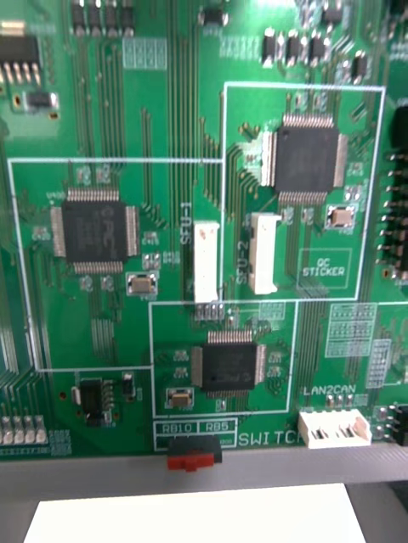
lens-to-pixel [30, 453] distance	64 millimetres
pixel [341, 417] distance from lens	66 millimetres
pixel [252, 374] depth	61 millimetres
